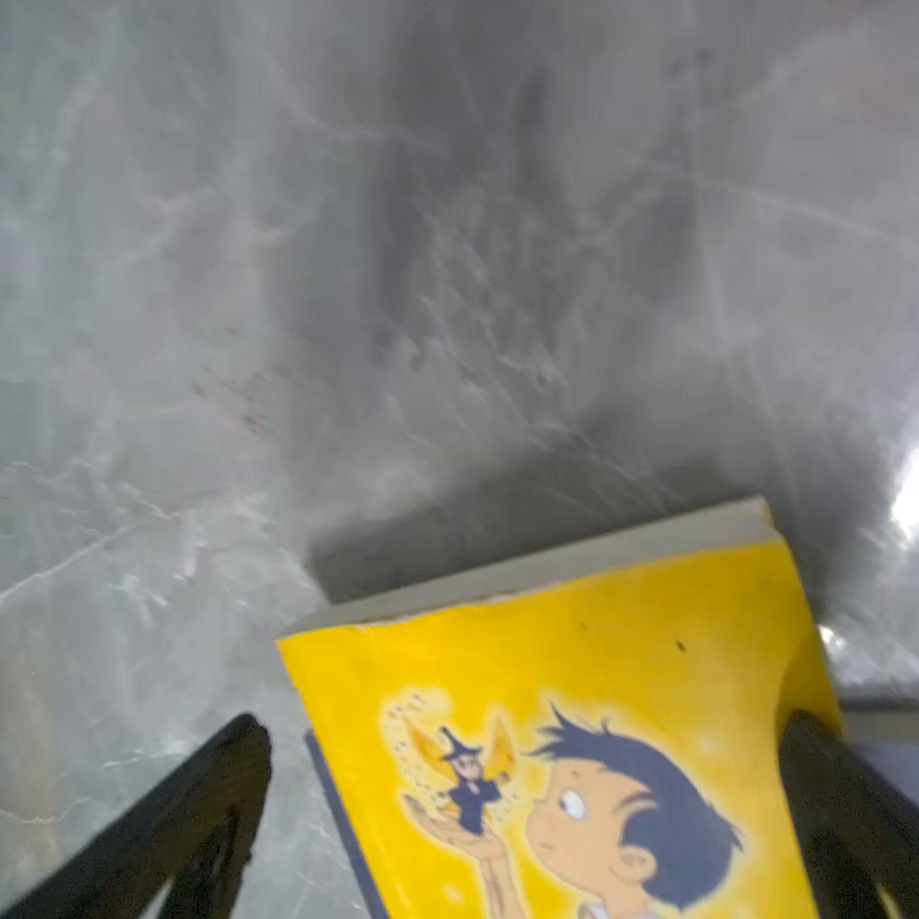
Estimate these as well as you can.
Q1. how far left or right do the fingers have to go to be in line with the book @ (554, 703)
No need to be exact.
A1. Right 1 cm

